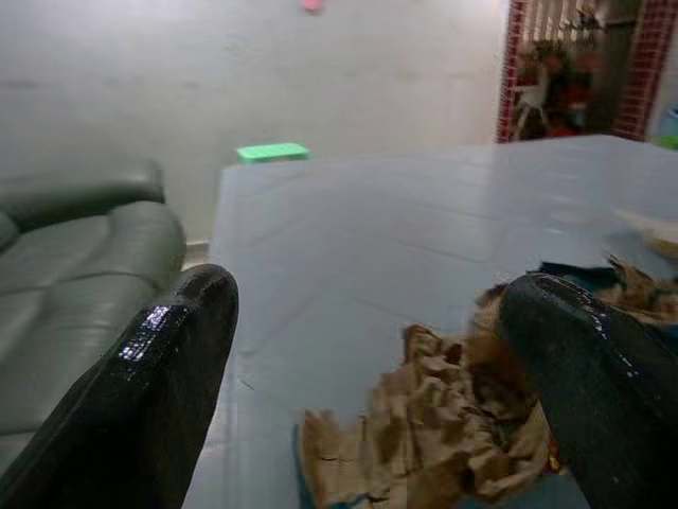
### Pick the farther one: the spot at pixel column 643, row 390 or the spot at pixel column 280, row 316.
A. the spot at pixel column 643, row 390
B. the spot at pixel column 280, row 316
B. the spot at pixel column 280, row 316

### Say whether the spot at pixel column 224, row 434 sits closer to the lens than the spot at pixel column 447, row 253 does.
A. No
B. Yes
B. Yes

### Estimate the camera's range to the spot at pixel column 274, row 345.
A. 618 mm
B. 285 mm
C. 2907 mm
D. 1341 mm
B. 285 mm

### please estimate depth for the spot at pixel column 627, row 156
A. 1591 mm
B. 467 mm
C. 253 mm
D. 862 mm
D. 862 mm

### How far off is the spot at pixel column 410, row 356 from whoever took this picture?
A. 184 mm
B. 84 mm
A. 184 mm

